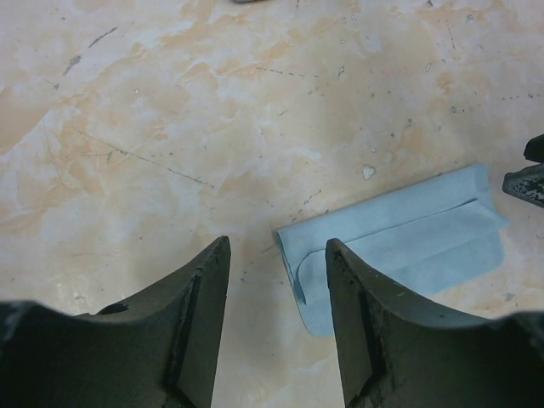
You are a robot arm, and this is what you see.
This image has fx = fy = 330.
i need the depth for point (242, 294)
(in millimetres)
178 mm.
Would you say point (66, 160) or point (352, 34) is farther from the camera?
Point (352, 34).
Depth estimate for point (402, 266), please. (in millimetres)
192 mm.
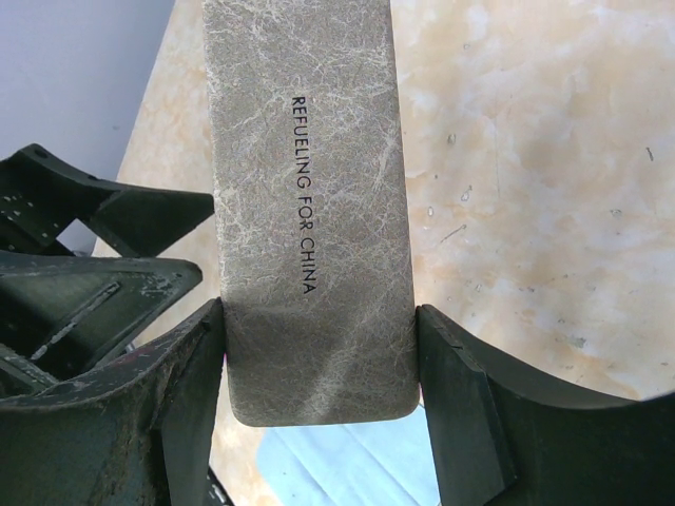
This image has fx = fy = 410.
i need the depth for point (378, 38)
(in millimetres)
134 mm.
Would you say point (152, 365) or point (158, 40) is farther from the camera?
Point (158, 40).
Depth estimate for point (17, 258), please. (in millimetres)
174 mm.
